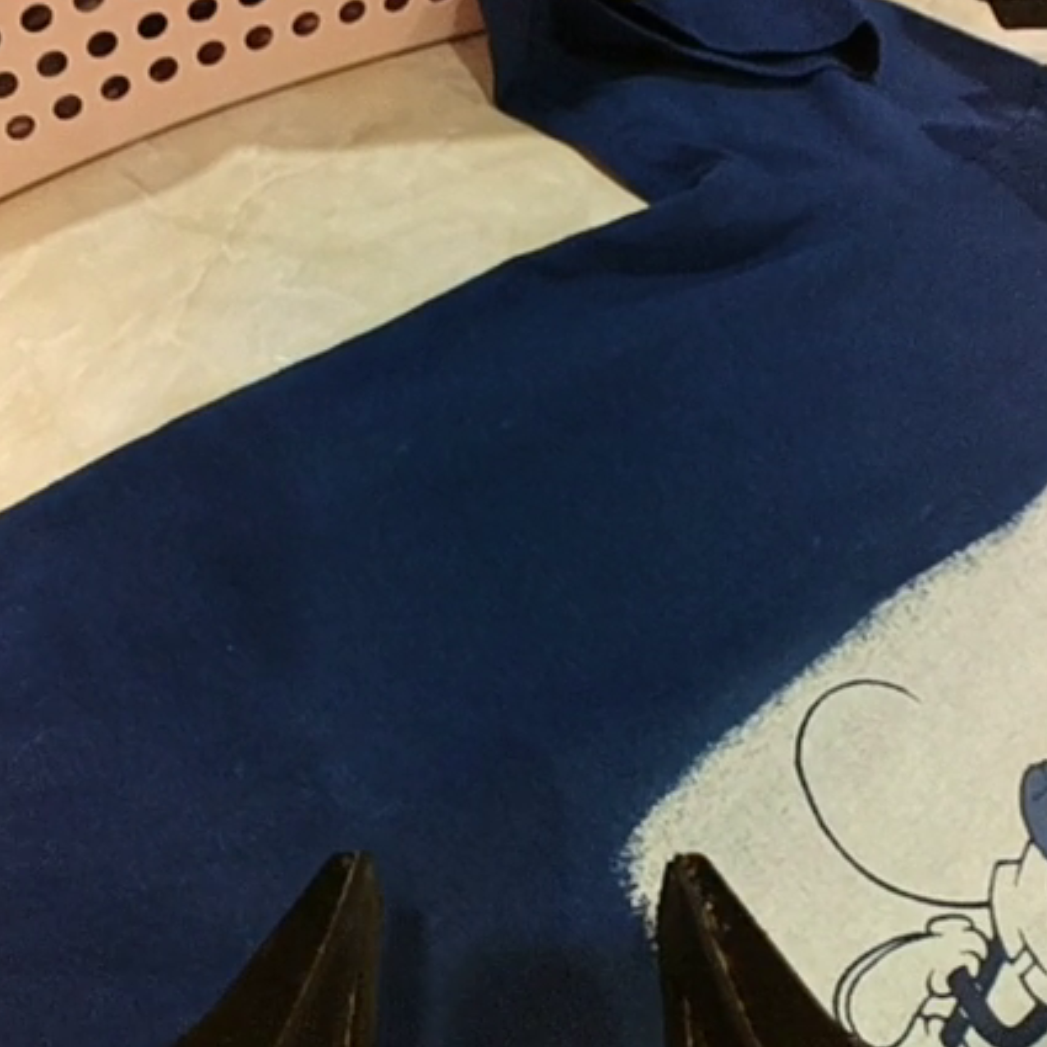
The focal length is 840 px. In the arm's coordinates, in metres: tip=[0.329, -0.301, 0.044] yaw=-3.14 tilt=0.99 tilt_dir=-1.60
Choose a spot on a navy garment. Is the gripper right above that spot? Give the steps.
Navy garment: at (427, 599)
Where the gripper would land: (505, 905)
Gap right in the image ≈ -0.015 m
Gap up in the image ≈ 0.055 m
Image right, in the arm's axes = (cos(yaw), sin(yaw)) = (cos(-3.14), sin(-3.14)) = (-1.000, -0.002)
Image up, in the arm's axes = (-sin(yaw), cos(yaw)) = (0.002, -1.000)
Move = gap right · image right + gap up · image up = -0.015 · (-1.000, -0.002) + 0.055 · (0.002, -1.000) = (0.015, -0.055) m
Target = tip + move = (0.329, -0.301) + (0.015, -0.055) = (0.344, -0.356) m
Distance to move = √(0.015² + (-0.055)²) = 0.057 m
Lined up (within 0.02 m)? 0.057 ≥ 0.02, so no
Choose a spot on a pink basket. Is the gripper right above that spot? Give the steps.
Pink basket: at (124, 13)
Where the gripper would land: (505, 905)
Gap right in the image ≈ -0.107 m
Gap up in the image ≈ 0.195 m
Image right, in the arm's axes = (cos(yaw), sin(yaw)) = (cos(-3.14), sin(-3.14)) = (-1.000, -0.002)
Image up, in the arm's axes = (-sin(yaw), cos(yaw)) = (0.002, -1.000)
Move = gap right · image right + gap up · image up = -0.107 · (-1.000, -0.002) + 0.195 · (0.002, -1.000) = (0.107, -0.195) m
Target = tip + move = (0.329, -0.301) + (0.107, -0.195) = (0.436, -0.496) m
Distance to move = √(0.107² + (-0.195)²) = 0.222 m
Lined up (within 0.02 m)? 0.222 ≥ 0.02, so no
